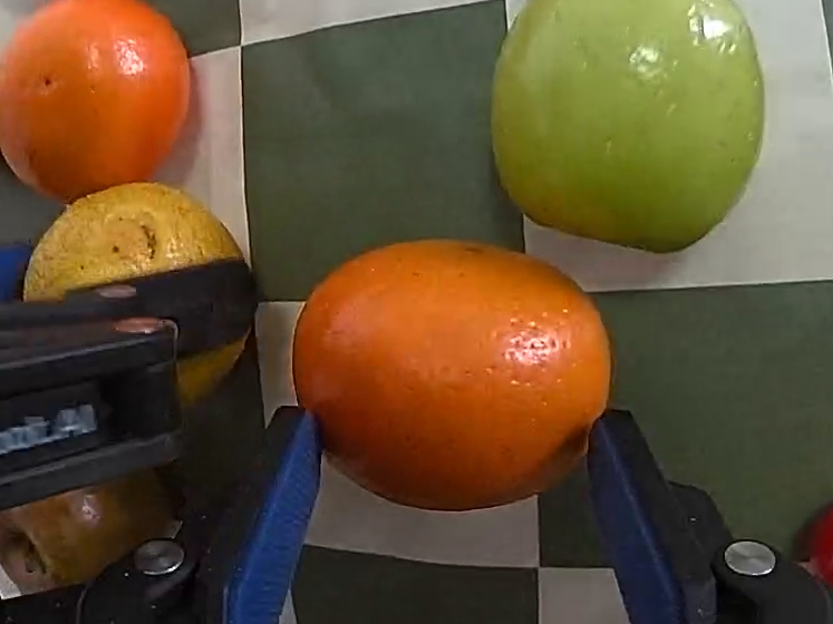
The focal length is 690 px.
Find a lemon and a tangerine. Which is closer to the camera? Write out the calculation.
Lemon: at (137, 228), depth ≈ 14.7 cm
Tangerine: at (454, 369), depth ≈ 10.7 cm
Compare the depths: 10.7 < 14.7
Closer to the camera: tangerine
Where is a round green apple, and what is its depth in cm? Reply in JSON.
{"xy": [627, 72], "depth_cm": 11.0}
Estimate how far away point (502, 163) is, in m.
0.137
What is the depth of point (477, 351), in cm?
10.8
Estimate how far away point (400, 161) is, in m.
0.175
